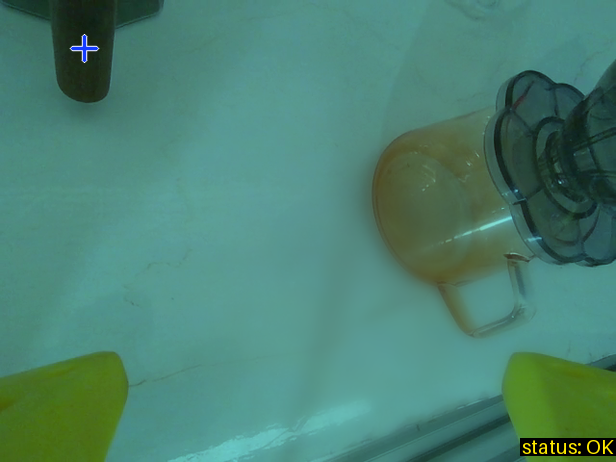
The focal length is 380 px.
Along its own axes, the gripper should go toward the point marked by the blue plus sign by 0.082 m left and 0.073 m up.
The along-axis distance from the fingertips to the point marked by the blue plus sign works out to 0.079 m.
